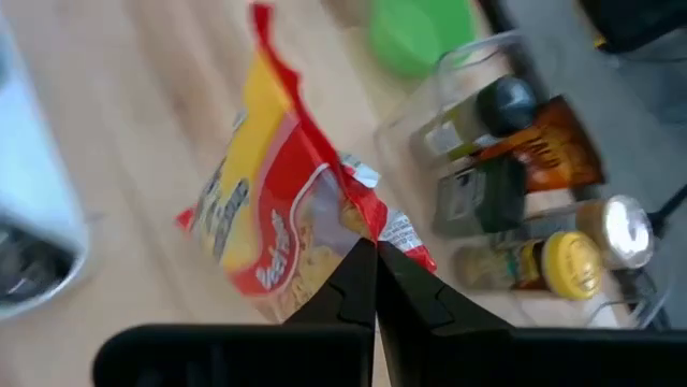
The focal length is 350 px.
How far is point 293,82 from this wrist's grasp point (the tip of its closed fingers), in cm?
6.0

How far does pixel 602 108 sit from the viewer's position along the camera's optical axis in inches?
85.98

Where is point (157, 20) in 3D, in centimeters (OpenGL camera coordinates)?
(-15.0, 13.9, -27.8)

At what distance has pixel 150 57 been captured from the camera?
10.61 inches

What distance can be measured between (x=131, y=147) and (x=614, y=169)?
2.569m

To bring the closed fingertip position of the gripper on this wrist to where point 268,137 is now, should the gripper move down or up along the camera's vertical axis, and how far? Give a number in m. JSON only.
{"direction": "up", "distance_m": 0.037}

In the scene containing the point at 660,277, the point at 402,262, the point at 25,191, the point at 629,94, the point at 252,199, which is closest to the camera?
the point at 402,262

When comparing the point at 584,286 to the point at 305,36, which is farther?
the point at 305,36

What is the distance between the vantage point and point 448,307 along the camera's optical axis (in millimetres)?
64

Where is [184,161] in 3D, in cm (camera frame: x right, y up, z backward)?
(-12.1, 2.5, -26.3)

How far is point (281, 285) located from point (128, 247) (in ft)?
0.541

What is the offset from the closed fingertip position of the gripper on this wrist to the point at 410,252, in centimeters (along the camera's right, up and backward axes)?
(1.1, 0.0, -0.1)

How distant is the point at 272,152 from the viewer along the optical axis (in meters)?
0.115

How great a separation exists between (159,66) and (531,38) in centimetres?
231.4

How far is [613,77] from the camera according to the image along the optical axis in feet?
7.614

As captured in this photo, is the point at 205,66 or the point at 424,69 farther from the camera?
the point at 424,69

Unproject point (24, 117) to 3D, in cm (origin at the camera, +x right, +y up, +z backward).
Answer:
(-20.9, 5.0, -22.6)

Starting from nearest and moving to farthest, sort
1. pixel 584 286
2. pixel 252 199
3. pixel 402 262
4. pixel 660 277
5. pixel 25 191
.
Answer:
pixel 402 262 → pixel 252 199 → pixel 25 191 → pixel 584 286 → pixel 660 277

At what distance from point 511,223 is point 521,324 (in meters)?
0.159

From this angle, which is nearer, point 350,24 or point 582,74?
point 350,24

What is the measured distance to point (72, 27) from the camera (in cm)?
25.2

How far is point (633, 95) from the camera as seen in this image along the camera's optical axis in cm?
238.5

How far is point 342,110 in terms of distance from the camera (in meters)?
0.331

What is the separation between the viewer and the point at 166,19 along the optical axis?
0.281 meters

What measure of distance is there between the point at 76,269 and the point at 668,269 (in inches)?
112.27

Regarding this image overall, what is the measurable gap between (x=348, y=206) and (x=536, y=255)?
0.705 feet

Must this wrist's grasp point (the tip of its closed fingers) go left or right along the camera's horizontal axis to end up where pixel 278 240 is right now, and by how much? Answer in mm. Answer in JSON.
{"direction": "left", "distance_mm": 33}
